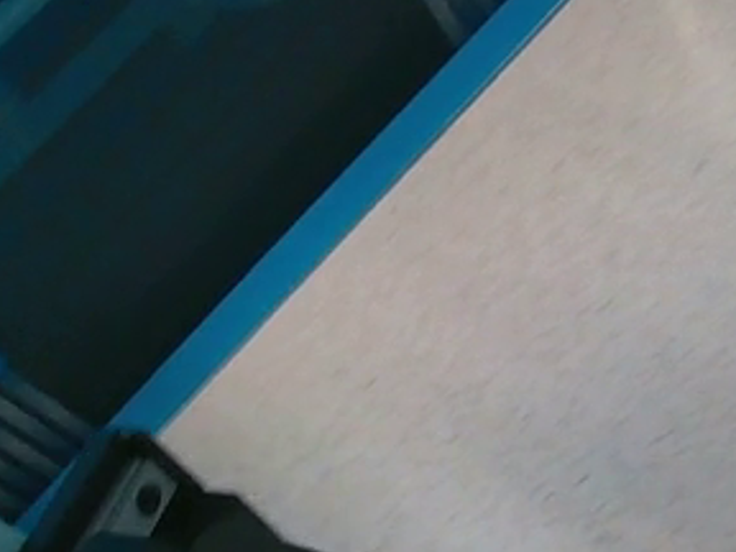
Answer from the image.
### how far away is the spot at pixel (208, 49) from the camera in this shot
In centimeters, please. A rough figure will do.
Approx. 75 centimeters.

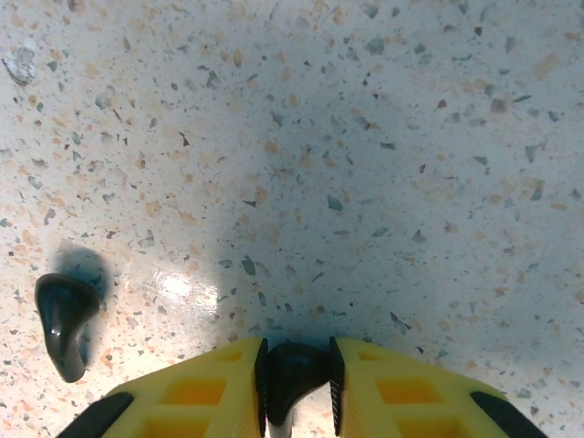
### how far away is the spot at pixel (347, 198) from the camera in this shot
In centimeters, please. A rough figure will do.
Approx. 8 centimeters.

